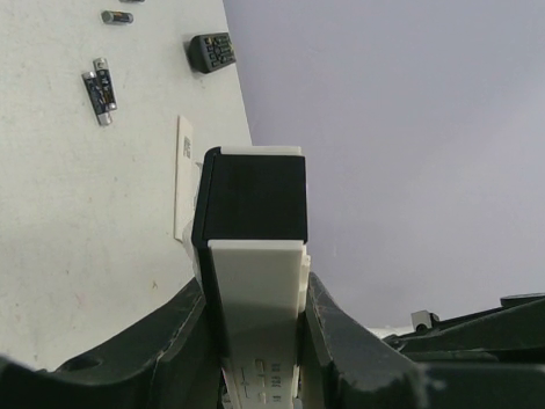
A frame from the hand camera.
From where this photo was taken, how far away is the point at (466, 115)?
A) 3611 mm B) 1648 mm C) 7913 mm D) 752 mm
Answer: D
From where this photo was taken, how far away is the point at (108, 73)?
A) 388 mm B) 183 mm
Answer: A
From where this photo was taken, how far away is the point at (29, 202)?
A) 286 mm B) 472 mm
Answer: A
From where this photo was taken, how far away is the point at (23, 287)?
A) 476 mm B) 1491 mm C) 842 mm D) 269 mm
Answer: D
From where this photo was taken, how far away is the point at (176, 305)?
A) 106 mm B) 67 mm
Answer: A
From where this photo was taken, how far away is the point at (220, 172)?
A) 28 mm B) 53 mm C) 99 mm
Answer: C
